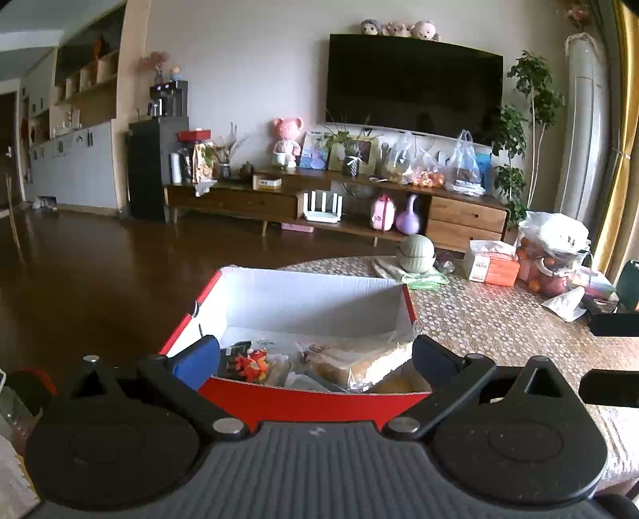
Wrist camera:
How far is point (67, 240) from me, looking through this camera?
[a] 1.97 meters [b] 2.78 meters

[a]

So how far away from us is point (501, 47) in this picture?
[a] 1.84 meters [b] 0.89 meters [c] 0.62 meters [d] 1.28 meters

[d]

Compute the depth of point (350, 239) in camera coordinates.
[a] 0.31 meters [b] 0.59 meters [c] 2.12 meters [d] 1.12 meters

[c]

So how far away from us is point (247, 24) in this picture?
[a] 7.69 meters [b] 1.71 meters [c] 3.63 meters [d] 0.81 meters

[b]

